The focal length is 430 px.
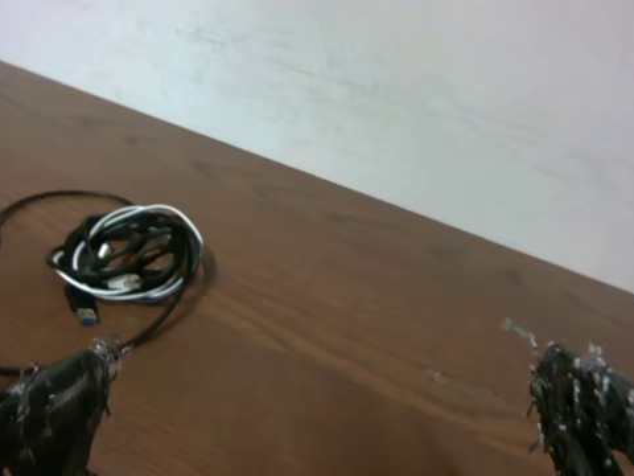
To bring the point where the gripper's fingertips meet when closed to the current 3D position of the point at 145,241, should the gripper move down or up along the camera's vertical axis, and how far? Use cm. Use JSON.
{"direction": "up", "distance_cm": 3.1}

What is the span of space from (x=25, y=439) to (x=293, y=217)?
17.86 inches

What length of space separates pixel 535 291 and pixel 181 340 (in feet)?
1.344

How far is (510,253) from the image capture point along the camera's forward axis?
0.583m

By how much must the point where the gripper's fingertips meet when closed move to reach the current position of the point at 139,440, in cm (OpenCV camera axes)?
(-10.2, 8.3, 15.2)

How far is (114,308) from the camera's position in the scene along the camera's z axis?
32.7 cm

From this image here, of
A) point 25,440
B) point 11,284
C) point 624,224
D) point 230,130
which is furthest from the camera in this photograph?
point 230,130

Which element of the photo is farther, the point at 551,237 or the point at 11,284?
the point at 551,237

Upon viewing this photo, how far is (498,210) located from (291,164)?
30.3cm

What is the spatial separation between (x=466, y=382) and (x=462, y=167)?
0.316 m

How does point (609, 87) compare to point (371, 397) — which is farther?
point (609, 87)

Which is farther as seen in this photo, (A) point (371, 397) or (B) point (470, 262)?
(B) point (470, 262)

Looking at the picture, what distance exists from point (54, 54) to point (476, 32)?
0.664 meters

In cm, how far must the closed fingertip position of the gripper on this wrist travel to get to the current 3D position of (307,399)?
22.1

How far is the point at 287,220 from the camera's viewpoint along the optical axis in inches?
20.17

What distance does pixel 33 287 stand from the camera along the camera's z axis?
32.5cm

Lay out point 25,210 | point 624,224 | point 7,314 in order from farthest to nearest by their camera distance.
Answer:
1. point 624,224
2. point 25,210
3. point 7,314

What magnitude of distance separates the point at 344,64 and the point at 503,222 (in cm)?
30.5

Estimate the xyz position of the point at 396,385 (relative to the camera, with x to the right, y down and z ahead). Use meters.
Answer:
(0.062, 0.114, 0.332)

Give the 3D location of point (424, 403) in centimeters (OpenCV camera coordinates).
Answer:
(8.1, 12.5, 32.4)

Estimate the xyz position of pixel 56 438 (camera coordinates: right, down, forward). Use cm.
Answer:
(-5.1, 3.9, 8.2)

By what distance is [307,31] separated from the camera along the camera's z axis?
0.566m

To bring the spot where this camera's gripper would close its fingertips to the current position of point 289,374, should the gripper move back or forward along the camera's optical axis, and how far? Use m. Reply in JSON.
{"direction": "forward", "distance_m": 0.221}

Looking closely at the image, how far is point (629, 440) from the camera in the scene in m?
0.063

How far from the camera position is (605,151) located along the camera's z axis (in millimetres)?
515

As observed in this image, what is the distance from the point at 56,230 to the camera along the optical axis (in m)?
0.389

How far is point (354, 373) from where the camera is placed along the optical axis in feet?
1.090
